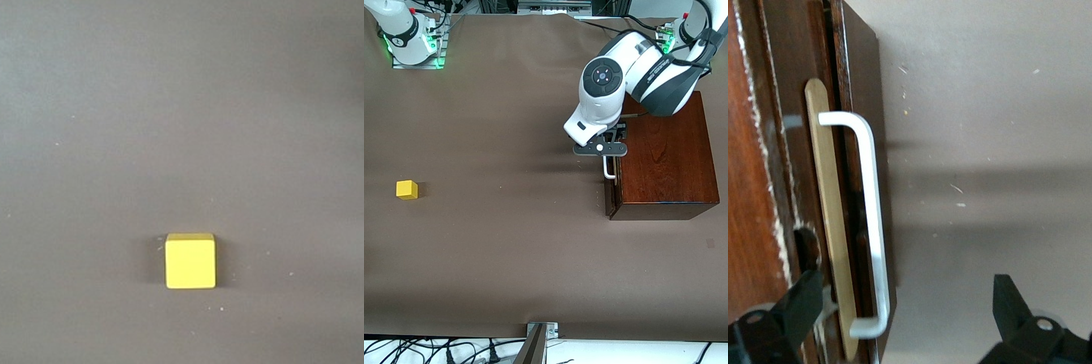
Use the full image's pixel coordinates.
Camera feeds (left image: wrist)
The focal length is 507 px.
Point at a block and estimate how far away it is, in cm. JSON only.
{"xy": [191, 261], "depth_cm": 51.2}
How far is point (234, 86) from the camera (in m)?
0.536
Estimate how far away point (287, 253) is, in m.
0.562
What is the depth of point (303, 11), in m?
0.526
